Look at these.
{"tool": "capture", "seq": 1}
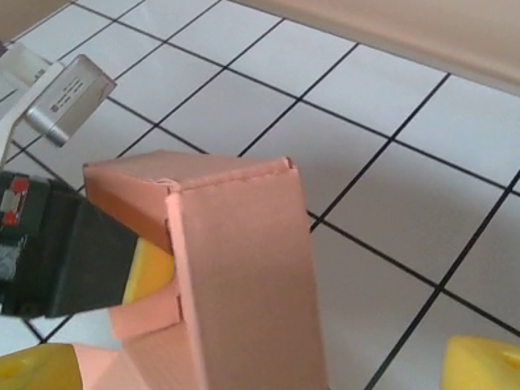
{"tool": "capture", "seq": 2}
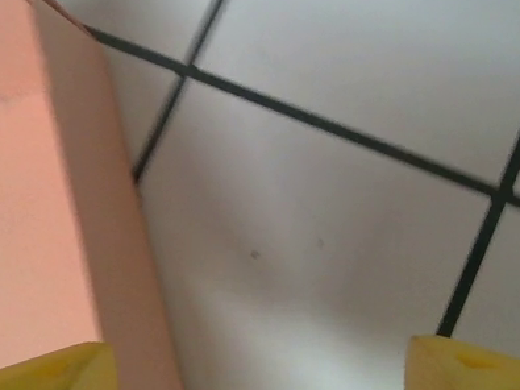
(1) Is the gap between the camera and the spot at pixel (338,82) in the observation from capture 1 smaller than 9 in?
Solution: no
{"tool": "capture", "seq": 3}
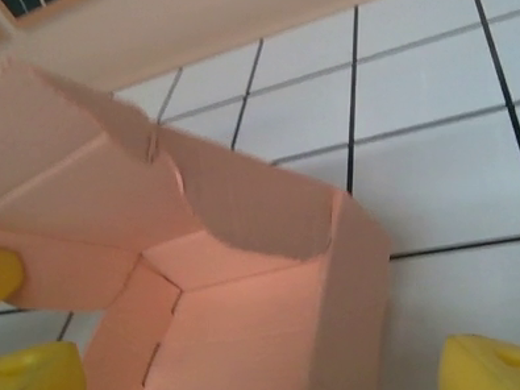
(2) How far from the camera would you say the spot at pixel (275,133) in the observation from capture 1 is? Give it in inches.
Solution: The image puts the spot at pixel (275,133) in the observation from capture 1 at a depth of 18.5 in.
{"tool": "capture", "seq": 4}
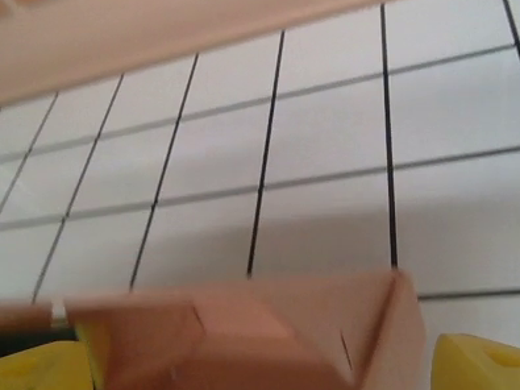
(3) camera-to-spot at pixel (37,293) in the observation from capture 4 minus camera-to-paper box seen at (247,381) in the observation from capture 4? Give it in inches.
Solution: Subtracting the depth of the paper box seen at (247,381) in the observation from capture 4 from that of the spot at pixel (37,293) in the observation from capture 4 gives 5.4 in.
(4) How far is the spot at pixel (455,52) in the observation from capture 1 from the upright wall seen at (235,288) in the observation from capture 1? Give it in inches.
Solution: The Euclidean distance from the spot at pixel (455,52) in the observation from capture 1 to the upright wall seen at (235,288) in the observation from capture 1 measures 16.9 in.
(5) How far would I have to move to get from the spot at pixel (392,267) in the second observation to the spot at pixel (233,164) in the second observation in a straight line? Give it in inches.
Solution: As the crow flies, the spot at pixel (392,267) in the second observation to the spot at pixel (233,164) in the second observation is 2.2 in.
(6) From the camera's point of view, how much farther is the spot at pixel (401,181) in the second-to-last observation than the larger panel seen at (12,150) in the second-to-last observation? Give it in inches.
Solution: The depth of the spot at pixel (401,181) in the second-to-last observation minus the depth of the larger panel seen at (12,150) in the second-to-last observation comes out to 5.6 in.
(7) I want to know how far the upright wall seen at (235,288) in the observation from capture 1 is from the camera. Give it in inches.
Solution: The upright wall seen at (235,288) in the observation from capture 1 lies at roughly 5.9 in from the camera.
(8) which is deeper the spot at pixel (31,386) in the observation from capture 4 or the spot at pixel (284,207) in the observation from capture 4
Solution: Given the spot at pixel (31,386) in the observation from capture 4 and the spot at pixel (284,207) in the observation from capture 4, the farther one from the lens is the spot at pixel (284,207) in the observation from capture 4.
